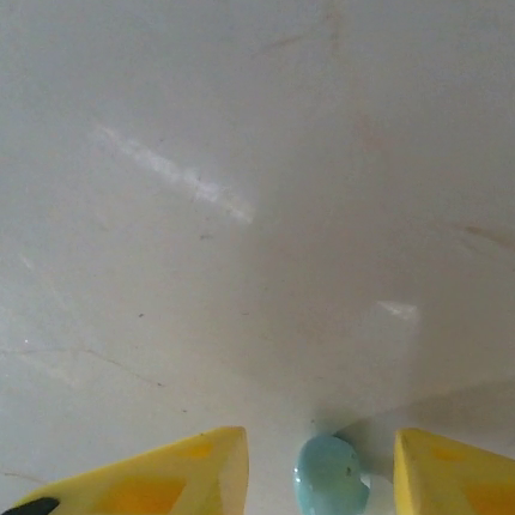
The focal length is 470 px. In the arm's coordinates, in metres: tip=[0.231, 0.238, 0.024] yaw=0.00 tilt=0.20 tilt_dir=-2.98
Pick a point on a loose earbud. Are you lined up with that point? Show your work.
Loose earbud: at (331, 482)
Spot straight below the gripper: (330, 410)
Error right in the picture ≈ 0.002 m
Error up in the picture ≈ -0.012 m
Picture right, in the arm's axes = (cos(yaw), sin(yaw)) = (cos(0.00), sin(0.00)) = (1.000, 0.000)
Picture up, in the arm's axes = (-sin(yaw), cos(yaw)) = (0.000, 1.000)
Move = error right · picture right + error up · picture up = 0.002 · (1.000, 0.000) + (-0.012) · (0.000, 1.000) = (0.002, -0.012) m
Goal = tip + move = (0.231, 0.238) + (0.002, -0.012) = (0.233, 0.226) m
Length of the move = √(0.002² + (-0.012)²) = 0.012 m
Lined up (within 0.02 m)? 0.012 < 0.02, so yes
